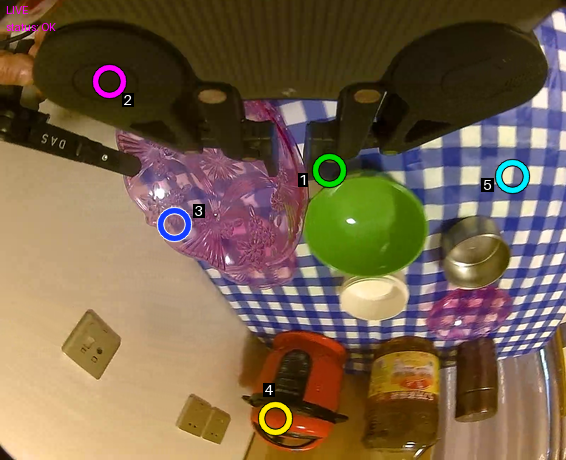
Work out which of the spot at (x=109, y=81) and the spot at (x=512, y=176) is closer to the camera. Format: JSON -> {"result": "spot at (x=109, y=81)"}
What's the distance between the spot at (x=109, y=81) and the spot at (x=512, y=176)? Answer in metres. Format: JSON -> {"result_m": 0.411}
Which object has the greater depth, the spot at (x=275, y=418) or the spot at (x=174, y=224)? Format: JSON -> {"result": "spot at (x=275, y=418)"}
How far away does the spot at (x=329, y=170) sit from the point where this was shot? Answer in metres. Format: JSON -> {"result_m": 0.346}
